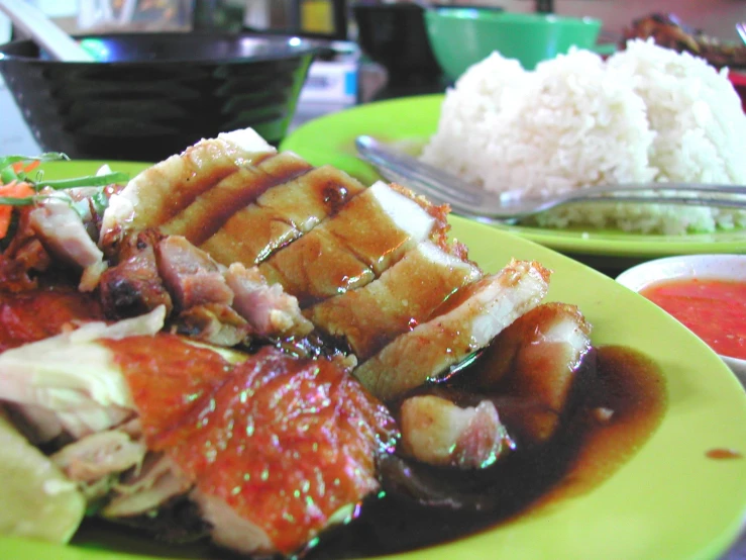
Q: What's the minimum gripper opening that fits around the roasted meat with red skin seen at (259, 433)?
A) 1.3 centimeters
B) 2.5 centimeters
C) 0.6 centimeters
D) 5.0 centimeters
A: D
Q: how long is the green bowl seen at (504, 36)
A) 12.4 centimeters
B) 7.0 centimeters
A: A
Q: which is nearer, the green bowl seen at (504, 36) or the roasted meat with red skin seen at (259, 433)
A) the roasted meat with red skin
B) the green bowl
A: A
